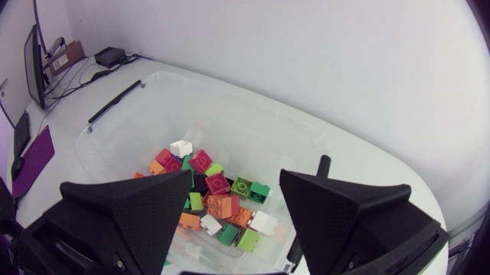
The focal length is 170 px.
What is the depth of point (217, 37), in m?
0.464
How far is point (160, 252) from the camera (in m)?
0.064
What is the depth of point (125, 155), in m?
0.242
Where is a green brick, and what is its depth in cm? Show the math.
Pixel: (259, 190)
Opposite edges: (249, 189), (267, 196)
Size in pixels = sqrt((267 - 249)**2 + (196 - 189)**2) = 19 px
Actual size ~ 3.1 cm
Depth = focal length * actual size / size in pixels = 170 * 3.1 / 19 = 27.7 cm
